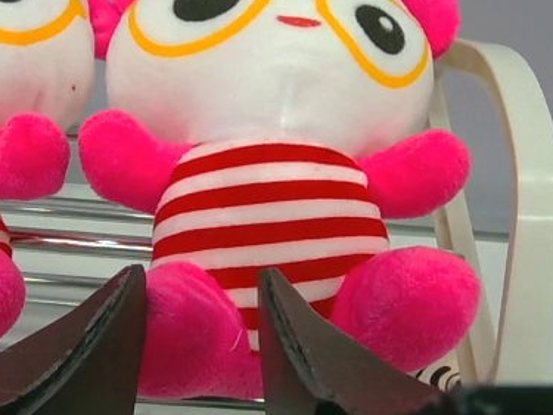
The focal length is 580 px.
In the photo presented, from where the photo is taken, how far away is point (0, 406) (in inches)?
2.36

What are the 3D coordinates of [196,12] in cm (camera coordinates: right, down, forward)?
(-2.6, -6.3, 18.7)

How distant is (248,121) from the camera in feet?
0.587

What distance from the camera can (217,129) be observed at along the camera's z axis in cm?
18.1

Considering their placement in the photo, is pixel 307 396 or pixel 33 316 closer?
pixel 307 396

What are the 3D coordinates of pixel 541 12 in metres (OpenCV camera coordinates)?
(0.207, -0.153, 0.473)

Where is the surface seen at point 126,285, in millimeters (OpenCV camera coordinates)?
(-33, 17, 124)

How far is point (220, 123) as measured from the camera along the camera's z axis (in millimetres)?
180

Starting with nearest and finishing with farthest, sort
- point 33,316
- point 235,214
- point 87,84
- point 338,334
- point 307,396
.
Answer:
point 307,396 < point 338,334 < point 235,214 < point 87,84 < point 33,316

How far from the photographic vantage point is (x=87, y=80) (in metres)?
0.211

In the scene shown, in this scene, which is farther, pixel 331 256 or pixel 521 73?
pixel 521 73

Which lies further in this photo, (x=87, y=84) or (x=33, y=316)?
(x=33, y=316)

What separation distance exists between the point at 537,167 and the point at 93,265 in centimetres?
50.0

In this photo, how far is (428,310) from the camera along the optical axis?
0.161m

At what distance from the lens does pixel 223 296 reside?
0.159 metres

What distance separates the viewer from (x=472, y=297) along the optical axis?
0.165 m

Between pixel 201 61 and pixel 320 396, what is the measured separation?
13.3 centimetres

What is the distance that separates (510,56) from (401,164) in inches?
2.70

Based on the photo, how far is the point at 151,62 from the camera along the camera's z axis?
186mm

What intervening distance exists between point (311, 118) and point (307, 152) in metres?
0.011

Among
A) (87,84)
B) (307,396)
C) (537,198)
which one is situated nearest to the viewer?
(307,396)

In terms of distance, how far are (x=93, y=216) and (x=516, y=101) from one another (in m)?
0.475

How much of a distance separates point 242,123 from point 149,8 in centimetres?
5.5
